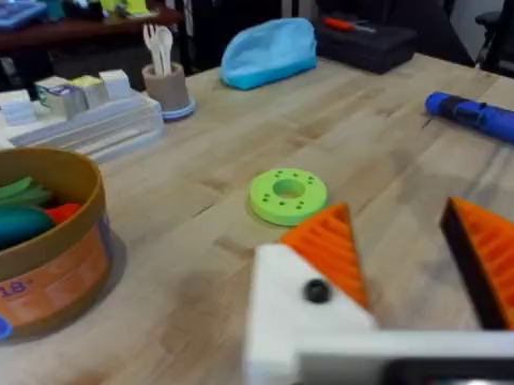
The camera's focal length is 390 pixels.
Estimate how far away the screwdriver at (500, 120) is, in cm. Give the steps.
Real size ≈ 4.3 cm
Endpoints: (495, 137), (504, 109)
Size in pixels = √((504 - 495)² + (137 - 109)²) = 29 px
Distance = focal length × real size / size in pixels = 390 × 4.3 / 29 = 57.8 cm
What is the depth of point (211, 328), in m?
0.319
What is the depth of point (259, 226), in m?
0.420
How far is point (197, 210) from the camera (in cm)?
43.4
